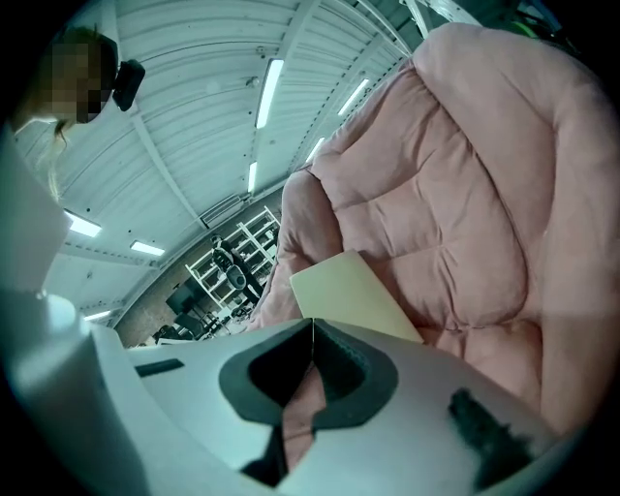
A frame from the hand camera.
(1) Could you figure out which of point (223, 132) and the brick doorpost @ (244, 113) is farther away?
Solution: no brick doorpost in view
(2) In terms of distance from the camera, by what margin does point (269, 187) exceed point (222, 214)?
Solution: 0.9 m
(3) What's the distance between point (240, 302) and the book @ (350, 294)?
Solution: 4.7 m
